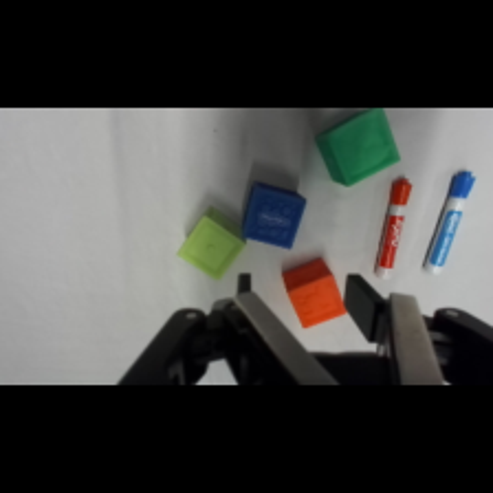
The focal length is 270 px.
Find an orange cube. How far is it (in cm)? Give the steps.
Position in the image: (313, 291)
Opposite edges: (301, 262), (324, 319)
Apparent size = sqrt((324 - 301)^2 + (319 - 262)^2) = 61 px
Actual size: about 7.6 cm
Distance = focal length * actual size / apparent size = 270 * 7.6 / 61 = 33.6 cm
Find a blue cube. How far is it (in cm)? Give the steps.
Position in the image: (274, 214)
Opposite edges: (264, 244), (279, 188)
Apparent size = sqrt((279 - 264)^2 + (244 - 188)^2) = 58 px
Actual size: about 6.0 cm
Distance = focal length * actual size / apparent size = 270 * 6.0 / 58 = 27.9 cm
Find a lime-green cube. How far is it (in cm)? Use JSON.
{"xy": [212, 245], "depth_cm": 29.2}
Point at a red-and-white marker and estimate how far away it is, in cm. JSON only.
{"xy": [392, 225], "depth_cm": 32.4}
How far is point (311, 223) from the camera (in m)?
0.336
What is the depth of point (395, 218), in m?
0.321
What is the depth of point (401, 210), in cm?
31.8
